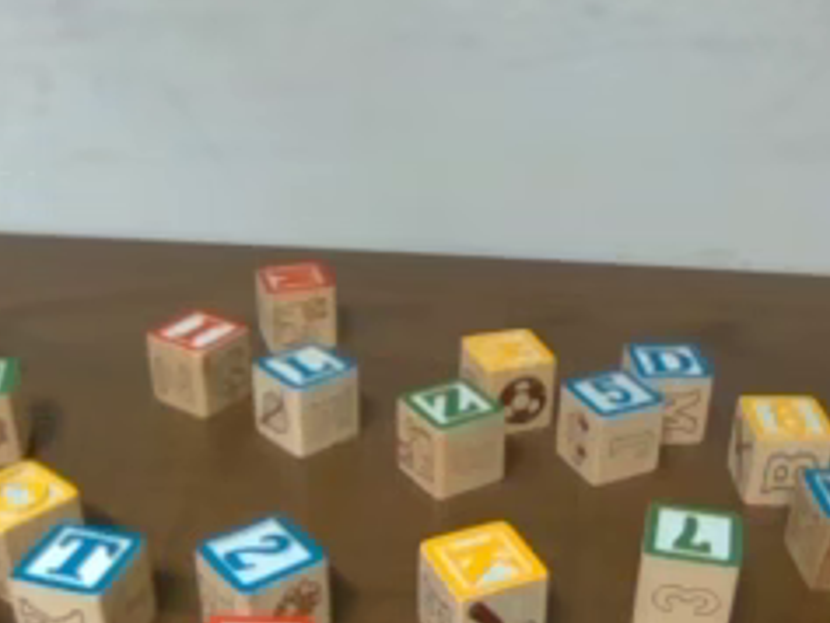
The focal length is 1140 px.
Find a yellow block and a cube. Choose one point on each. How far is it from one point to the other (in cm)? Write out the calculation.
Yellow block: pixel (26, 488), depth ≈ 35.7 cm
Cube: pixel (485, 582), depth ≈ 32.8 cm
Offset across the image ≈ 14.7 cm
Depth offset = 35.7 − 32.8 = 2.9 cm
Straight-line distance = √(offset across the image² + depth offset²) = √(14.7² + 2.9²) = 15.0 cm
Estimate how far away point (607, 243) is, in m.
0.600
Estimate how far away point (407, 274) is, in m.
0.582
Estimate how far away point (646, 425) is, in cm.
41.9
